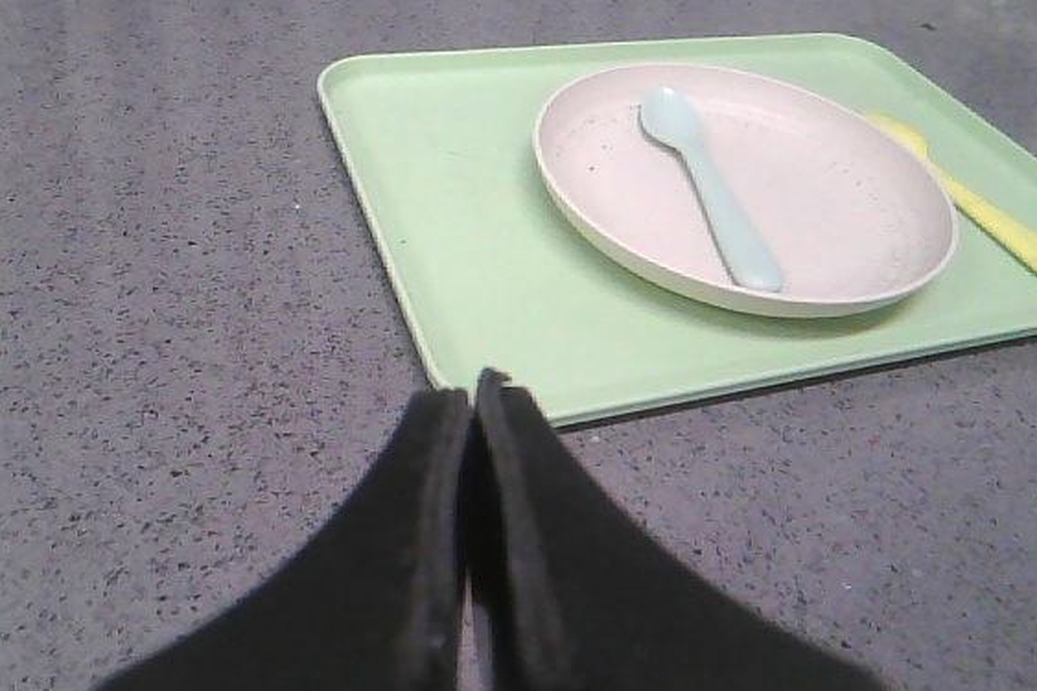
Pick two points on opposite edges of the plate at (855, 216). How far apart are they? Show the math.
Real size ≈ 19.2 cm
Edge pixels: (536, 129), (950, 253)
Size in pixels = √((950 − 536)² + (253 − 129)²) = 432 px
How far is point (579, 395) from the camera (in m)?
0.34
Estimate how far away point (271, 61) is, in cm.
51.6
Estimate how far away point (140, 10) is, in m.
0.54
